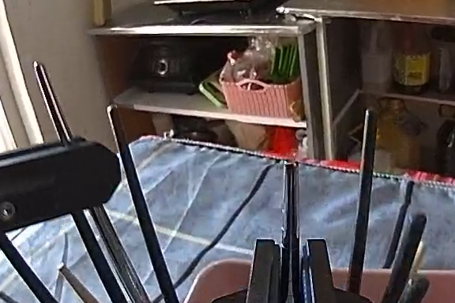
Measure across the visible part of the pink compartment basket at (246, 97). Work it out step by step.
True size ≈ 21.4 cm
Edge pixels: (225, 100), (302, 99)
Size in the image = √((302 − 225)² + (100 − 99)²) = 77 px
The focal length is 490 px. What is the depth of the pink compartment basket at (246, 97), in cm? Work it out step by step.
Depth = focal length × true size ÷ size in the image = 490 × 21.4 ÷ 77 = 136.2 cm
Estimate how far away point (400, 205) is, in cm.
46.2
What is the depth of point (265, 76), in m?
1.277
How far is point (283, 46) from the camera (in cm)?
126.5
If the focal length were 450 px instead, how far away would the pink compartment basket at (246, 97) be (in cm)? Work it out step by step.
Depth = focal length × true size ÷ size in the image = 450 × 21.4 ÷ 77 = 125.1 cm
